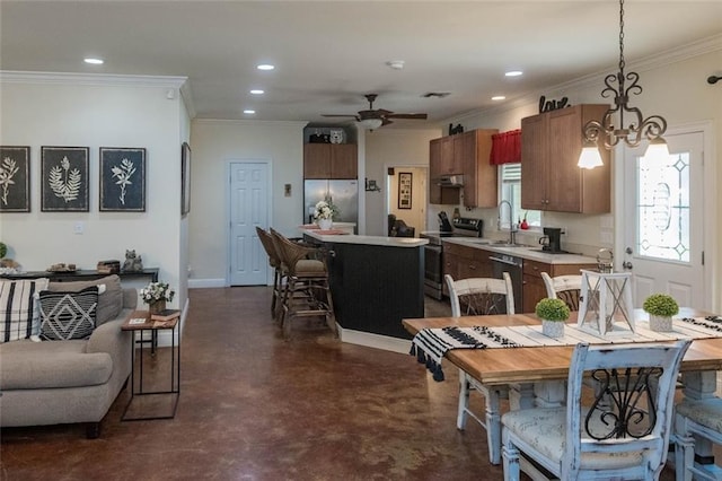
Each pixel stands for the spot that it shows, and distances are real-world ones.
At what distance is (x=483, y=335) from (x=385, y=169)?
7696 mm

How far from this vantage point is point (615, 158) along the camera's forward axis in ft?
17.1

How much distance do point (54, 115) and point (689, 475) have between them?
5.75 meters

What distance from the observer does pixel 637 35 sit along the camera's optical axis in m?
4.13

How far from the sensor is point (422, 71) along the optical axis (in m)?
5.34

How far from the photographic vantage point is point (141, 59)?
187 inches

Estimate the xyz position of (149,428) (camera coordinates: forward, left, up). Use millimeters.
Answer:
(3547, 1355, -1203)

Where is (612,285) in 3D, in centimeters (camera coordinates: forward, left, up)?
(278, -126, -22)

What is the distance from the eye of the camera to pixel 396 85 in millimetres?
5992

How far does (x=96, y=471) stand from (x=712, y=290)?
4.38 metres

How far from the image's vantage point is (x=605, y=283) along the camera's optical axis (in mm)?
2723

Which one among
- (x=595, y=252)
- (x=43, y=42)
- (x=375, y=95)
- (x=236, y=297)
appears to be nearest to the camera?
(x=43, y=42)

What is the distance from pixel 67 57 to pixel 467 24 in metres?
3.33

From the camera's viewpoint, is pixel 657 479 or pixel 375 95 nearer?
pixel 657 479

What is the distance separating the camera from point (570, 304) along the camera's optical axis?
148 inches

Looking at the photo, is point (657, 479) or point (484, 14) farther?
point (484, 14)

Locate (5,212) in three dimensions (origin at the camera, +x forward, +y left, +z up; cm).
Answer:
(531, 341, 26)

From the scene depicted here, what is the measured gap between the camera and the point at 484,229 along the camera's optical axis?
787 cm

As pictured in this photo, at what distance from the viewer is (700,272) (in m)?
4.36

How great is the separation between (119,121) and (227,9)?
248cm

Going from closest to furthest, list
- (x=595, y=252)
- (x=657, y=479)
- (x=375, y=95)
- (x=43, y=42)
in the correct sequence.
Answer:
1. (x=657, y=479)
2. (x=43, y=42)
3. (x=595, y=252)
4. (x=375, y=95)

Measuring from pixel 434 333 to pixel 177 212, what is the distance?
12.1 feet

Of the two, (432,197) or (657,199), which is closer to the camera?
(657,199)
